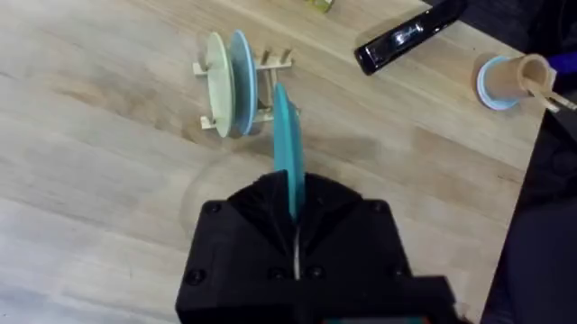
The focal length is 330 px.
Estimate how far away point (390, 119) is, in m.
0.484
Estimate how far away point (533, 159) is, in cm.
150.8
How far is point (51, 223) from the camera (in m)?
0.392
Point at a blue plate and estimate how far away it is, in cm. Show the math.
Position in the image: (241, 53)
Endpoints: (240, 30), (248, 133)
Apparent size = √((248 - 240)² + (133 - 30)²) = 103 px
Physical size ≈ 10.7 cm
Distance from the camera = focal length · physical size / apparent size = 330 · 10.7 / 103 = 34.3 cm
